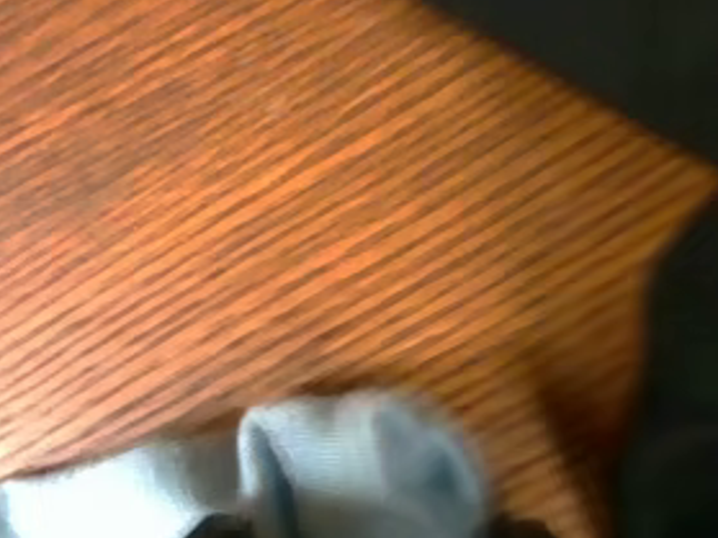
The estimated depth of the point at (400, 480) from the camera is 10.1 cm.
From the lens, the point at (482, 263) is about 10.4 cm away.
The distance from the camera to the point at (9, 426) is 11.5 cm.
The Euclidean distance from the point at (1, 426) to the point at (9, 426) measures 0.1 cm.
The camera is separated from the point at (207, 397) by 11.0 cm.
